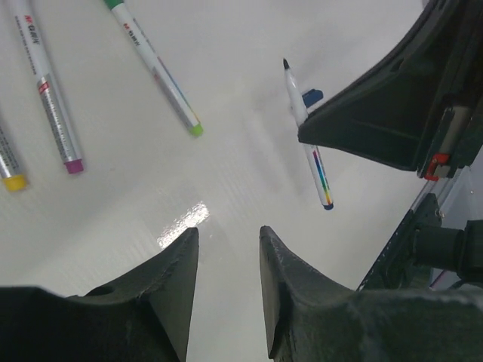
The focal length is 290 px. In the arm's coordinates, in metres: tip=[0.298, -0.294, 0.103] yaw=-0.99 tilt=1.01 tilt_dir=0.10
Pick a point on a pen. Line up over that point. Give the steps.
Pen: at (299, 108)
Spot straight below the gripper: (162, 218)
Gap right in the picture ≈ 0.077 m
Gap up in the picture ≈ 0.080 m
Picture right, in the arm's axes = (cos(yaw), sin(yaw)) = (cos(-0.99), sin(-0.99)) = (0.549, -0.836)
Picture up, in the arm's axes = (-sin(yaw), cos(yaw)) = (0.836, 0.549)
Move = gap right × picture right + gap up × picture up = 0.077 × (0.549, -0.836) + 0.080 × (0.836, 0.549) = (0.109, -0.020) m
New position = tip + move = (0.298, -0.294) + (0.109, -0.020) = (0.407, -0.314) m
Length of the move = √(0.109² + (-0.020)²) = 0.111 m
Lined up already (within 0.02 m)? 0.111 ≥ 0.02, so no
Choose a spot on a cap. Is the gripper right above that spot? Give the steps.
Cap: at (16, 182)
Spot straight below the gripper: (162, 218)
Gap right in the picture ≈ -0.088 m
Gap up in the picture ≈ 0.024 m
Picture right, in the arm's axes = (cos(yaw), sin(yaw)) = (cos(-0.99), sin(-0.99)) = (0.549, -0.836)
Picture up, in the arm's axes = (-sin(yaw), cos(yaw)) = (0.836, 0.549)
Move = gap right × picture right + gap up × picture up = -0.088 × (0.549, -0.836) + 0.024 × (0.836, 0.549) = (-0.028, 0.087) m
New position = tip + move = (0.298, -0.294) + (-0.028, 0.087) = (0.270, -0.207) m
Length of the move = √((-0.028)² + 0.087²) = 0.091 m
Lined up (within 0.02 m)? 0.091 ≥ 0.02, so no
